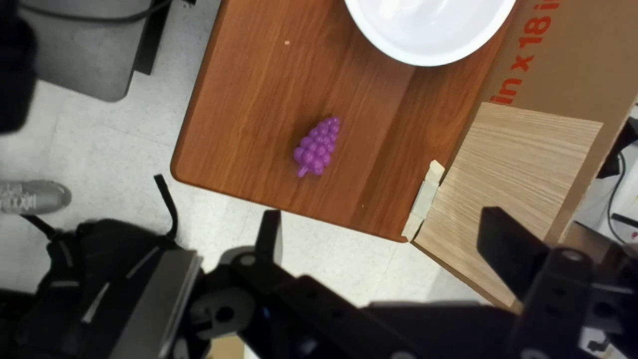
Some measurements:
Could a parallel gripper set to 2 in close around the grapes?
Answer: yes
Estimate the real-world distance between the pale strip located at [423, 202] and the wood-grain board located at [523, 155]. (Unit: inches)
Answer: 5.5
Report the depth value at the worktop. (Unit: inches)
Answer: 16.5
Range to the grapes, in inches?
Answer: 16.6
